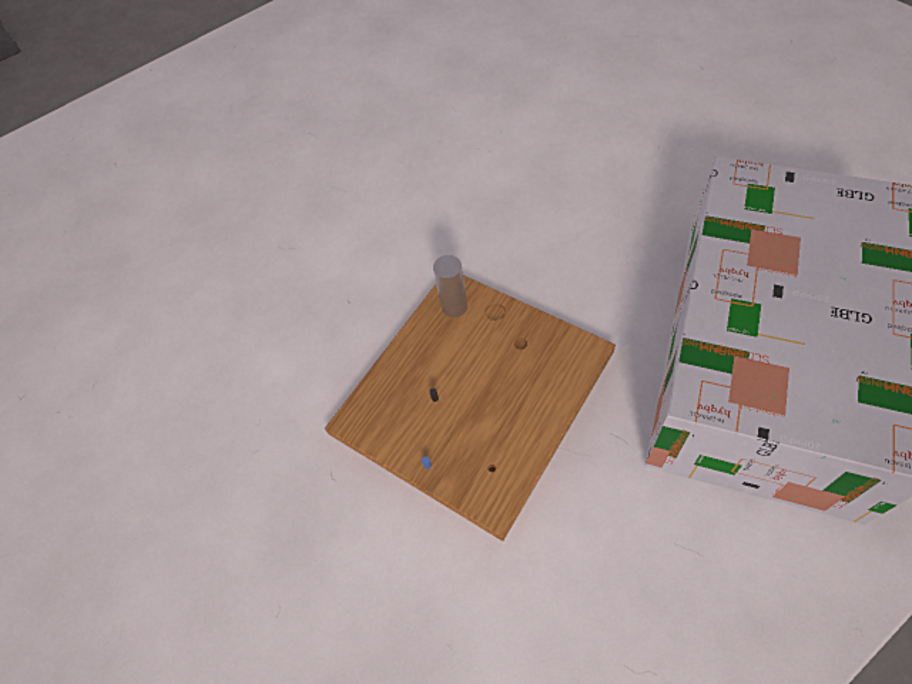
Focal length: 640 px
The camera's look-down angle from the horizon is 59 degrees.
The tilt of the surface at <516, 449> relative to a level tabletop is 0 degrees.
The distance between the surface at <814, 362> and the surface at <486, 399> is 177 mm.
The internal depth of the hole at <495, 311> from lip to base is 3 mm.
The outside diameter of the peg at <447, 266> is 18 mm.
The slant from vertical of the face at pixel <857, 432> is 90 degrees.
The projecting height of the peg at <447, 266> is 44 mm.
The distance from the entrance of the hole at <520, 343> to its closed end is 4 mm.
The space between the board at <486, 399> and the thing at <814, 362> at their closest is 32 mm.
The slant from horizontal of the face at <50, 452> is 0 degrees.
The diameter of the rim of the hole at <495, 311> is 14 mm.
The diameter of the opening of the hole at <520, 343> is 9 mm.
